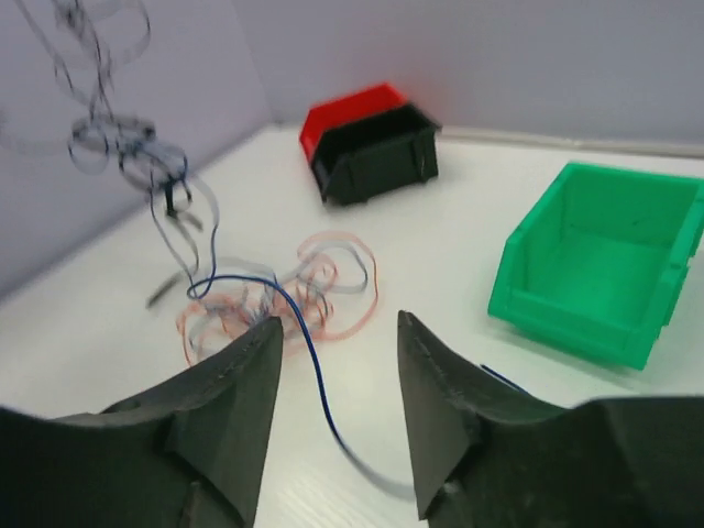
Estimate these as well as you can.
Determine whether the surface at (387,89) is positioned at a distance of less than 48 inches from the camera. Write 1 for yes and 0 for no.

1

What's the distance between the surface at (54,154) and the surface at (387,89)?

21.2 inches

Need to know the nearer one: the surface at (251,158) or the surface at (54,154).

the surface at (54,154)

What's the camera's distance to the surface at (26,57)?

24.1 inches

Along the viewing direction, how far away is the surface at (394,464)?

12.6 inches

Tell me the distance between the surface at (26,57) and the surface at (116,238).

11.0 inches

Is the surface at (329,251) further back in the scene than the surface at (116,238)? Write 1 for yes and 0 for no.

0

